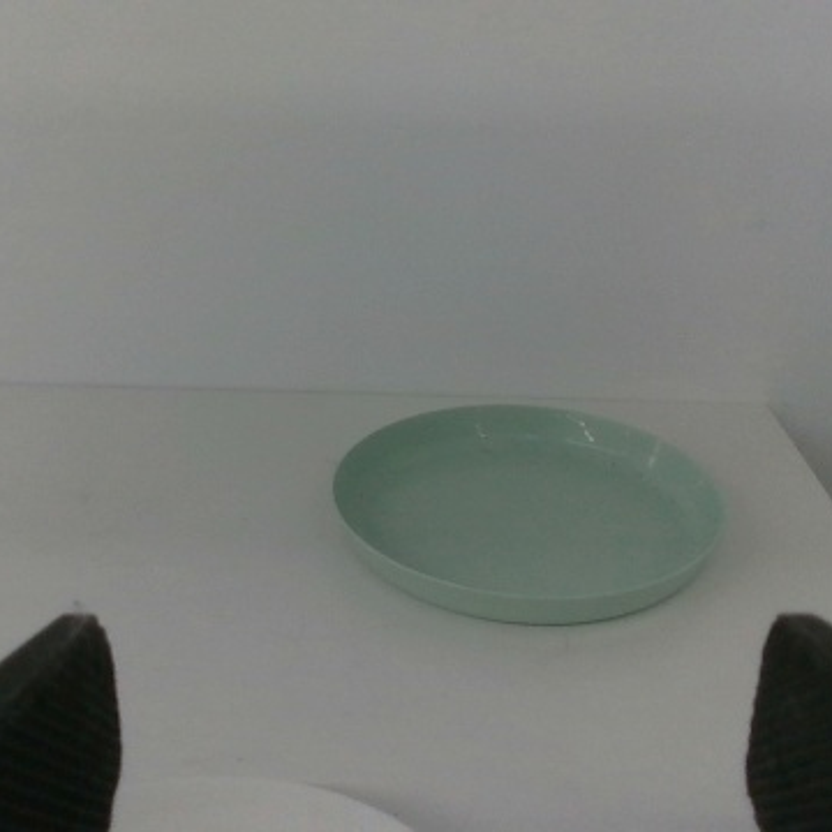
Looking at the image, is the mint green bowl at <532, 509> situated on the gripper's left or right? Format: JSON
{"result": "right"}
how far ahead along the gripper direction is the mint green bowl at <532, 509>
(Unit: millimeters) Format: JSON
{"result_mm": 366}
